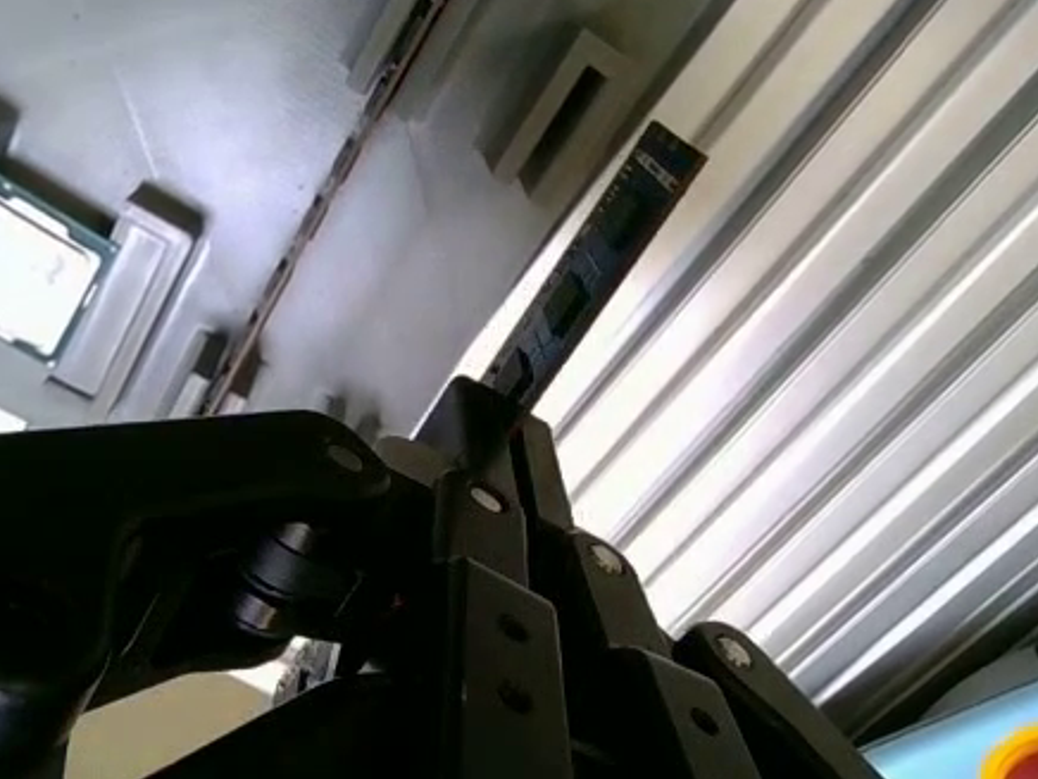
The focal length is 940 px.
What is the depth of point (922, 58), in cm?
22.0
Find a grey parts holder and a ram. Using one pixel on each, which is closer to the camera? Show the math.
Grey parts holder: pixel (165, 275), depth ≈ 22.6 cm
Ram: pixel (605, 263), depth ≈ 15.0 cm
Comparison: 15.0 < 22.6
Closer: ram
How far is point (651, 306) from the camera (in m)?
0.249
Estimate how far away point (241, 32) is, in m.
0.207
